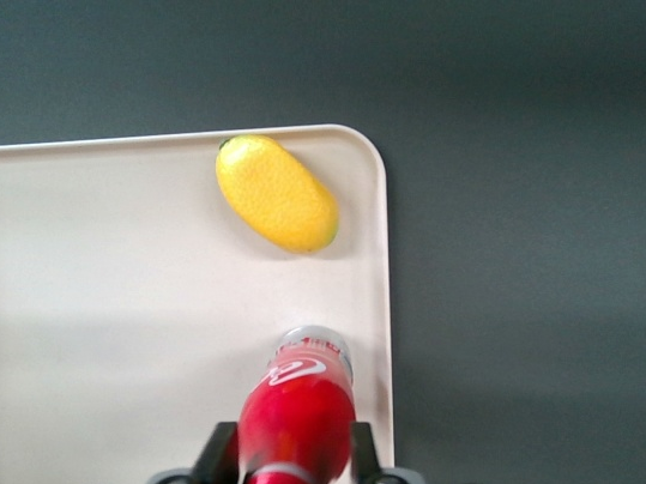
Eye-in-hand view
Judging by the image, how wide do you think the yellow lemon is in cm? 4.5
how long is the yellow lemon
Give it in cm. 8.4
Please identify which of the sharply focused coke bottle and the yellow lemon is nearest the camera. sharply focused coke bottle
